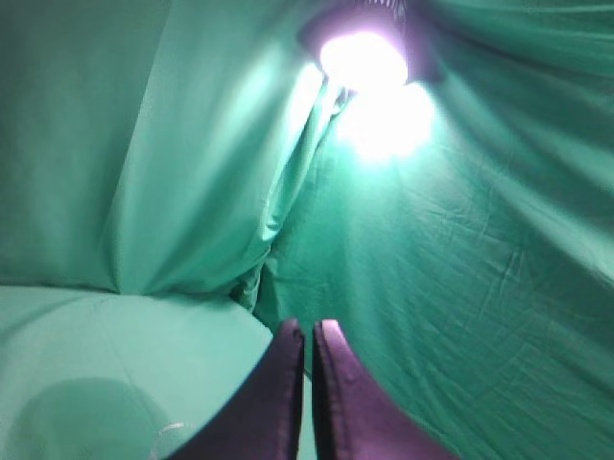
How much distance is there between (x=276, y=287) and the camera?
1100mm

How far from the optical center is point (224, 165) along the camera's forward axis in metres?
0.960

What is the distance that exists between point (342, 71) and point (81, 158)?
52.4 centimetres

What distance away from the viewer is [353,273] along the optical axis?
3.181 ft

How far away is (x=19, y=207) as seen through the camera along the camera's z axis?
2.709 ft

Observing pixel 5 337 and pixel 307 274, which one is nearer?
pixel 5 337

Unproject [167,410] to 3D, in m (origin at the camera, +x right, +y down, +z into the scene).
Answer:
(-0.216, 0.302, 0.725)

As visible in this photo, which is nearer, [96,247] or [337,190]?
[96,247]

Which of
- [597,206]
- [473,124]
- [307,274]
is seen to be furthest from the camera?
[307,274]

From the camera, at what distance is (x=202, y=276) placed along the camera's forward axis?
108.2 cm

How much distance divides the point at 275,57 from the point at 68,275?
1.919 ft

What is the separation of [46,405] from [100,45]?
0.543 m

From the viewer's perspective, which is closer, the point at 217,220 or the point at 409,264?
the point at 409,264

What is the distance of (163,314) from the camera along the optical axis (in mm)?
980

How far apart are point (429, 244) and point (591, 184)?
0.915 feet

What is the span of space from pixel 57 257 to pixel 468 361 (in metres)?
0.766

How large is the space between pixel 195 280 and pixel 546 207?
29.05 inches

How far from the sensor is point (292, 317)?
105.1 cm

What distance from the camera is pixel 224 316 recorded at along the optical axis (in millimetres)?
1075

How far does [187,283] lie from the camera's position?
1081 mm

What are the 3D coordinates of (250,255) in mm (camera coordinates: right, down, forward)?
(-135, 98, 1095)

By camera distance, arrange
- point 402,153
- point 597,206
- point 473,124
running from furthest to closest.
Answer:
point 402,153 → point 473,124 → point 597,206

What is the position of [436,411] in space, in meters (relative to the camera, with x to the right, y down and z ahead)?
(0.215, 0.336, 0.802)
